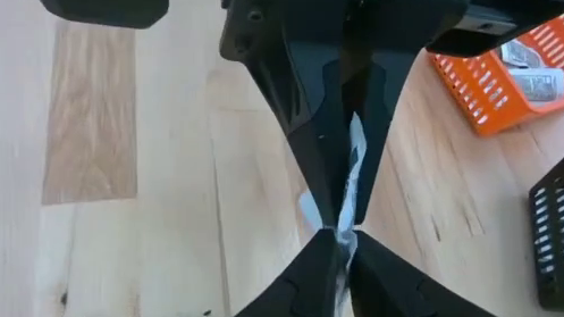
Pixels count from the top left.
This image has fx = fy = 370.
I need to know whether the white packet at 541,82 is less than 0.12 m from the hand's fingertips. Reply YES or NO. NO
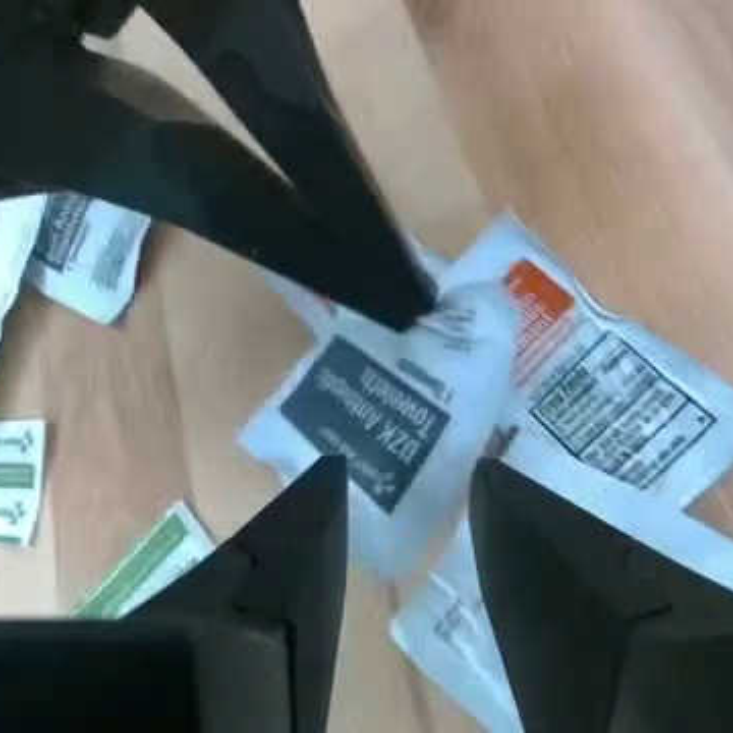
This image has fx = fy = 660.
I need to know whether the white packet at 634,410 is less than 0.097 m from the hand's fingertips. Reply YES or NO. YES
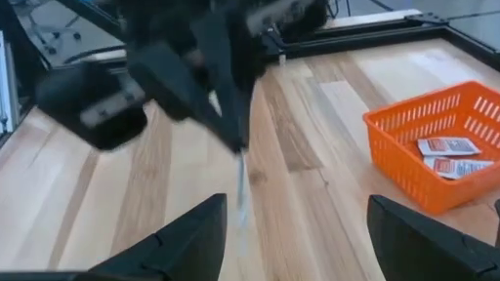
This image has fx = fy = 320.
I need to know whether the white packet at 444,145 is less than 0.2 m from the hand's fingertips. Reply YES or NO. NO
